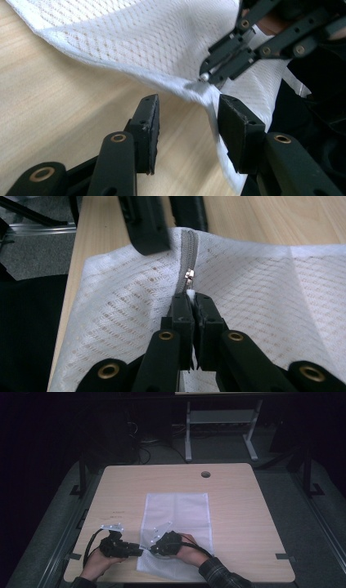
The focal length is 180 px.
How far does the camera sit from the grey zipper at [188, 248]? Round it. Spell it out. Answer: Twelve centimetres.
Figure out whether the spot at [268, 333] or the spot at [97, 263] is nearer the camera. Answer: The spot at [268, 333].
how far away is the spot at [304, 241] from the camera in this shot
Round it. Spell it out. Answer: Eighteen centimetres.
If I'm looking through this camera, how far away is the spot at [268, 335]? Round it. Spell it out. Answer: Thirteen centimetres.
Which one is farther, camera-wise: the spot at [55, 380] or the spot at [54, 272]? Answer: The spot at [54, 272].
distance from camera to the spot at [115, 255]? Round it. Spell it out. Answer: Sixteen centimetres.
